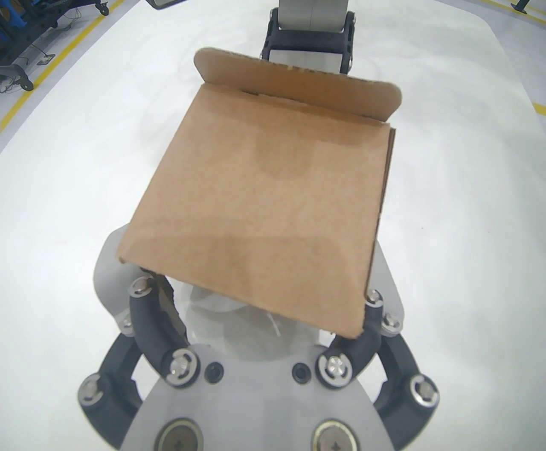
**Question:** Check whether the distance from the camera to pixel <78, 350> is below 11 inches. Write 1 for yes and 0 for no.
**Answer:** 1

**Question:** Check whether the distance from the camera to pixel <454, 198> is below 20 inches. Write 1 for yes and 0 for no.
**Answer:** 1

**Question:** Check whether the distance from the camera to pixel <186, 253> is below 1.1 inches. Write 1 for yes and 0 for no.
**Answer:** 0

